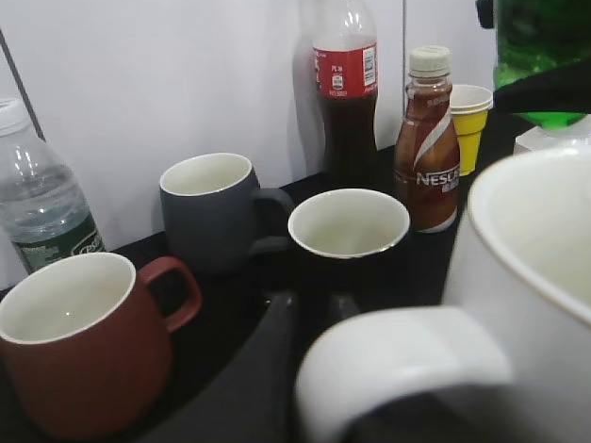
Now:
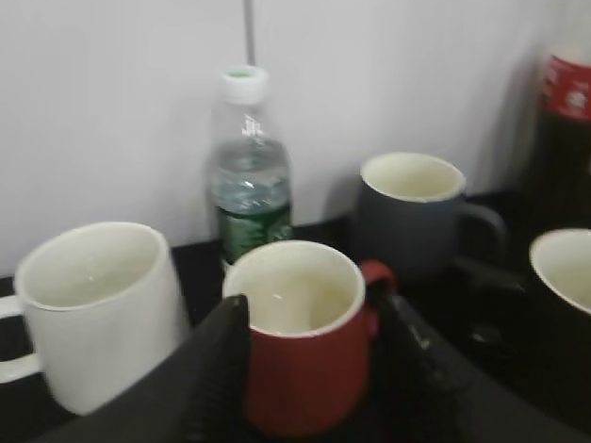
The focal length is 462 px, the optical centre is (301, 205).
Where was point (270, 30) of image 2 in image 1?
[32, 64]
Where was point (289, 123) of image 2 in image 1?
[84, 148]
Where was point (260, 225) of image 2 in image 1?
[57, 250]
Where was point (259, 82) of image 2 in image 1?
[9, 110]
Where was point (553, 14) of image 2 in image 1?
[310, 12]
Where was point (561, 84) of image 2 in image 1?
[324, 70]
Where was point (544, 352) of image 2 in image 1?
[310, 297]
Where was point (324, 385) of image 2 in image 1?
[106, 376]
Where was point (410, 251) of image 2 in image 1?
[215, 241]
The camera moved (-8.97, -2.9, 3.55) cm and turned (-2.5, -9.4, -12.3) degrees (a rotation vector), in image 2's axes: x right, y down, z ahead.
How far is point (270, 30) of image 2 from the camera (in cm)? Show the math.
Same point in image 1: (32, 64)
Lens distortion: small
Corrected for the turn = (32, 64) rotated by (2.5, 9.4, 12.3) degrees = (157, 9)
Disparity in x = 157 − 270 = -113 px
Pixels from centre = 157 − 301 = -144 px
Depth = (focal length × move right − pixels from centre × move ahead) / disparity = (462 × (-8.97) − (-144) × 3.55) / (-113) = (-4144.14 − (-511.2)) / (-113) = -3632.94 / (-113) = 32.1 cm
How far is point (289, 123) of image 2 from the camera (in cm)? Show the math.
Same point in image 1: (84, 148)
Lens distortion: small
Corrected for the turn = (84, 148) rotated by (2.5, 9.4, 12.3) degrees = (187, 96)
Disparity in x = 187 − 289 = -102 px
Pixels from centre = 187 − 301 = -114 px
Depth = (focal length × move right − pixels from centre × move ahead) / disparity = (462 × (-8.97) − (-114) × 3.55) / (-102) = (-4144.14 − (-404.7)) / (-102) = -3739.44 / (-102) = 36.7 cm
